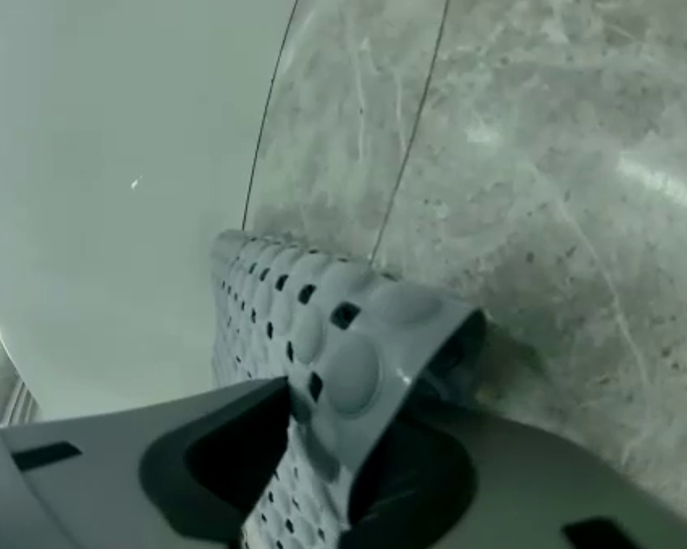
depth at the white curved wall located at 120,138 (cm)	25
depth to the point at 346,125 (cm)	18
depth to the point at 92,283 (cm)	32
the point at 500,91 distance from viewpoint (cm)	9
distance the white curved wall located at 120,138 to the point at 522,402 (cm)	51
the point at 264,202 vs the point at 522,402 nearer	point at 522,402
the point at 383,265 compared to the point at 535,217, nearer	point at 535,217
